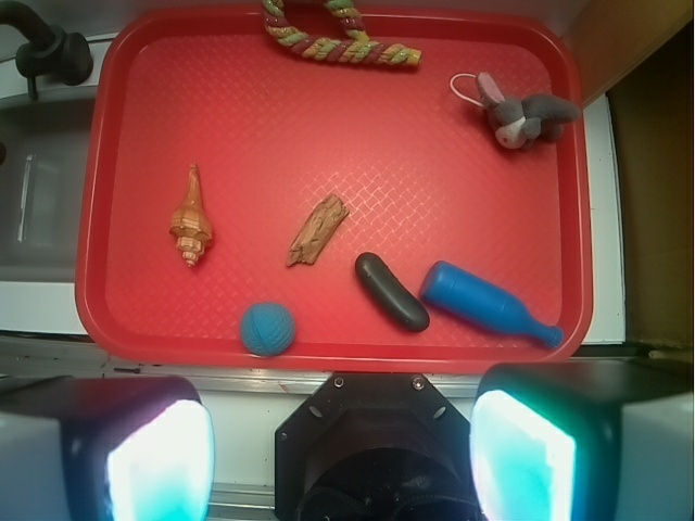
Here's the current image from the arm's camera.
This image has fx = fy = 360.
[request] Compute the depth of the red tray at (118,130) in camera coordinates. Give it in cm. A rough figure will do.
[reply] 32 cm
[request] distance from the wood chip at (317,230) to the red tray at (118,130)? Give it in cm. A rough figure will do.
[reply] 21 cm
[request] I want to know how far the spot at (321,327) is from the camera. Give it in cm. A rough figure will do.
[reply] 30 cm
